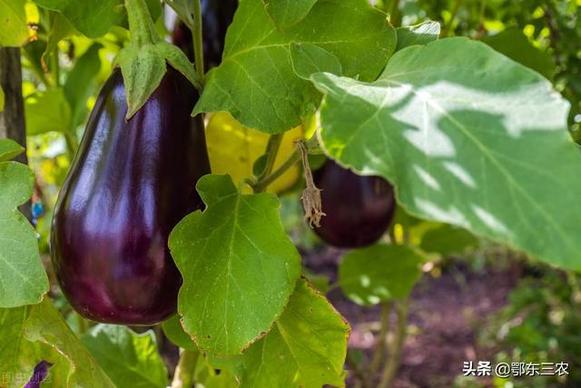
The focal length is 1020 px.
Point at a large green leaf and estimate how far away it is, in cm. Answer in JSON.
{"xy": [232, 266], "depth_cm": 61.4}
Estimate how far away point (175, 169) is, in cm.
62.9
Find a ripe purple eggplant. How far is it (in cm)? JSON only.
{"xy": [129, 203], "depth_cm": 61.6}
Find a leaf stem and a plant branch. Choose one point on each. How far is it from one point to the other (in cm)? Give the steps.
Leaf stem: at (283, 166), depth ≈ 67.1 cm
Plant branch: at (381, 340), depth ≈ 127.1 cm
Difference across the image ≈ 23.2 cm
Depth difference = 127.1 - 67.1 = 60.0 cm
Straight-line distance = √(difference across the image² + depth difference²) = √(23.2² + 60.0²) = 64.3 cm
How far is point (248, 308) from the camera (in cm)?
60.5
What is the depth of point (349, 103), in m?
0.526
